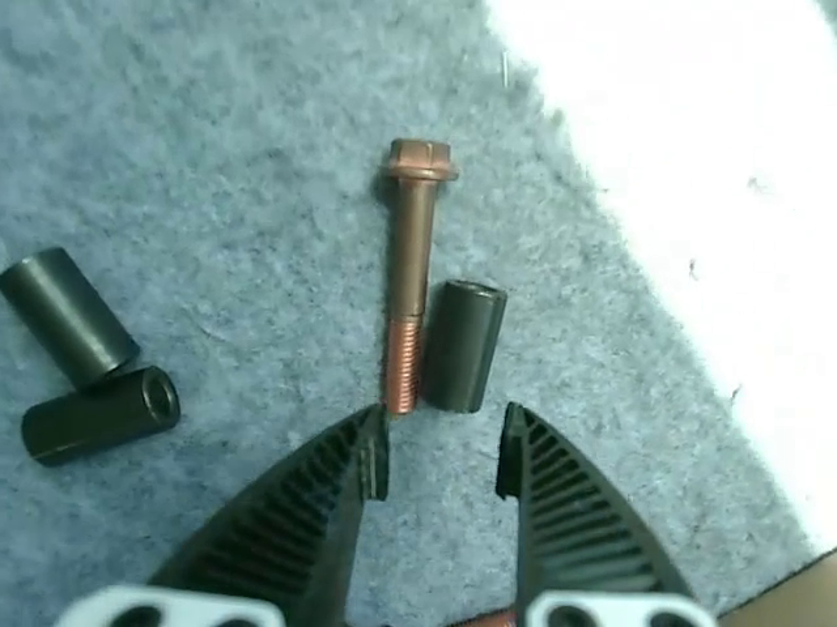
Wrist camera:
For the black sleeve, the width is 1.9 centimeters.
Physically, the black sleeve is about 3.6 centimeters in length.
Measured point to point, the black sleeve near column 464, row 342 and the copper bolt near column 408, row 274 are 2.4 centimeters apart.
